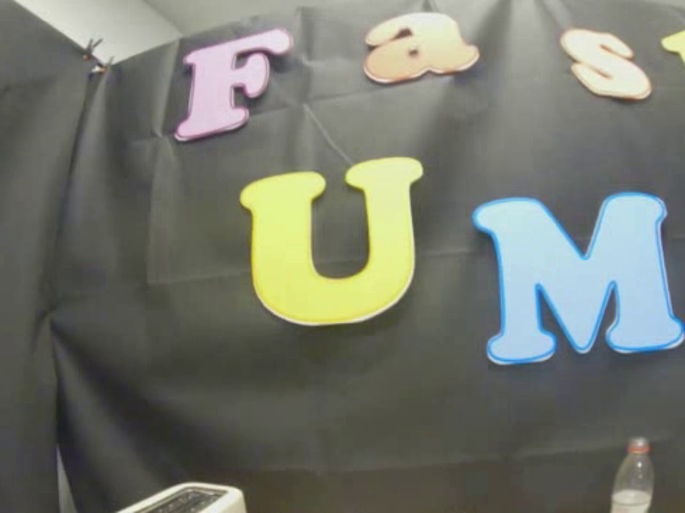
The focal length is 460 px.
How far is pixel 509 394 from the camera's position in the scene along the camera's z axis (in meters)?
0.672

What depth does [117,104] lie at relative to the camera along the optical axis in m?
1.166

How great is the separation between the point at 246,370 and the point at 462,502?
1.579 feet

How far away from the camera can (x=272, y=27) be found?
1153 mm

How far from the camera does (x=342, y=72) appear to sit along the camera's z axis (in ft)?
3.294

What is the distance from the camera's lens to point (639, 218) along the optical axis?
712 mm

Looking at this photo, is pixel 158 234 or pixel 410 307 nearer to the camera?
pixel 410 307

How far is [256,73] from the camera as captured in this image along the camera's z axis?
3.499 ft

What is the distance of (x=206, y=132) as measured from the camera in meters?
1.025

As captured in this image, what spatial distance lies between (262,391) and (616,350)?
0.640 metres

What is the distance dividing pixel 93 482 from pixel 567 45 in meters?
1.608

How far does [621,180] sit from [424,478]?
736mm

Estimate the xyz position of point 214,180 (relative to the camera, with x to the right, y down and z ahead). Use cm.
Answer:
(-27.8, -19.7, 95.5)

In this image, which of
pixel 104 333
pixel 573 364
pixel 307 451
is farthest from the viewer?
pixel 104 333

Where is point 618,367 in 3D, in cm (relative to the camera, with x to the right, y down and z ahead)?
(46.4, 18.9, 63.0)

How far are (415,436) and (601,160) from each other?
0.695 meters

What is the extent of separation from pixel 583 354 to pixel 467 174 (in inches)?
16.74

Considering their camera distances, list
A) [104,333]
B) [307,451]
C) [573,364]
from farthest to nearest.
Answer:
[104,333] > [307,451] > [573,364]

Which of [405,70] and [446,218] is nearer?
[446,218]

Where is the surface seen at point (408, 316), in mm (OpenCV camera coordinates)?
(113, 115, 753)

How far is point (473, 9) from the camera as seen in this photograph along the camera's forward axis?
100.7cm

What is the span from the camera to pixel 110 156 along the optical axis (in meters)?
1.078
